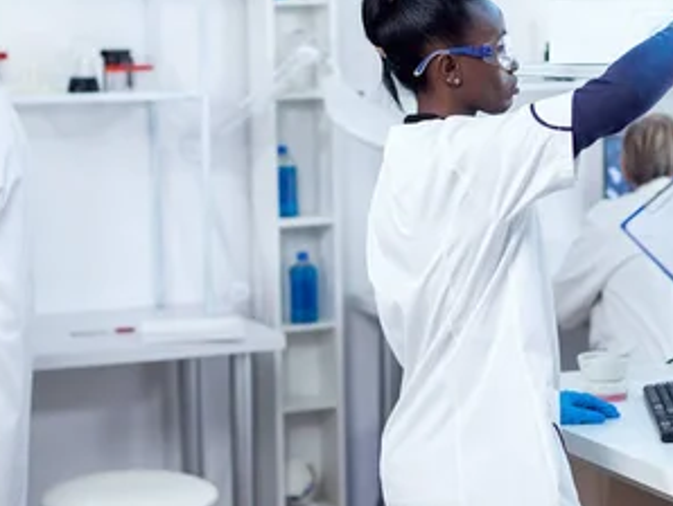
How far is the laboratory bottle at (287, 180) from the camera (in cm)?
450.0
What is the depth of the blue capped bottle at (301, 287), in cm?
452.0
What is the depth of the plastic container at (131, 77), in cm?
434.0
